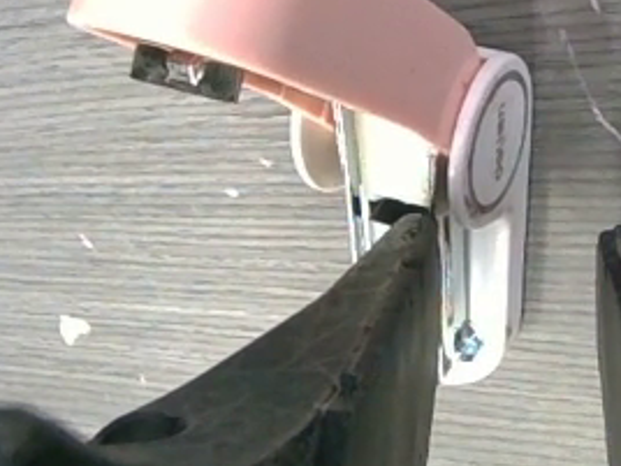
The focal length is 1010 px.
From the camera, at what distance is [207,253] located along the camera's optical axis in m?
0.207

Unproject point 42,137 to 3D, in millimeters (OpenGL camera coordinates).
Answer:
(-52, 20, -216)

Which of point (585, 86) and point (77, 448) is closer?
point (77, 448)

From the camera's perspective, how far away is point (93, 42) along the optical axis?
0.195 metres

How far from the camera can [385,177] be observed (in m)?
0.140

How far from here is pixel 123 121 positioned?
20.1cm

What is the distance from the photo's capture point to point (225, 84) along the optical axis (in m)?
0.118

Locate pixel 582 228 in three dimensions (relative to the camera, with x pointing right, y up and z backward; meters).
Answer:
(0.043, 0.000, -0.156)

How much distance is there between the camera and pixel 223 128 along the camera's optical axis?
0.617ft

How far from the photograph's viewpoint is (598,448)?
0.178 metres

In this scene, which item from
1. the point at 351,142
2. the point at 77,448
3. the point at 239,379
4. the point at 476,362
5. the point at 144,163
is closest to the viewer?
the point at 77,448

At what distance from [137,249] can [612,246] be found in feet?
0.391

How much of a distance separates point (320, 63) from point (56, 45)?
10.3 centimetres

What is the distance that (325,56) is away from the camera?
0.112 meters

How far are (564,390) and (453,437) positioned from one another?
0.095 ft

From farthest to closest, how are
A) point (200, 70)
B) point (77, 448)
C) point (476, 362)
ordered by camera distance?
point (476, 362)
point (200, 70)
point (77, 448)

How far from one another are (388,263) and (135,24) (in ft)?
0.132

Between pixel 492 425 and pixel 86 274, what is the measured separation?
0.311ft

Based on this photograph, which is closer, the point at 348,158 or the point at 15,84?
the point at 348,158

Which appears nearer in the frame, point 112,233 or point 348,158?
point 348,158

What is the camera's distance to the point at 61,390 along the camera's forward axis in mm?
259

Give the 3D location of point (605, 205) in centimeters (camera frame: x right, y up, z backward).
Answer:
(4.6, 0.4, -15.2)

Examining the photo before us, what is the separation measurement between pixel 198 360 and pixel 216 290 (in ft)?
0.072
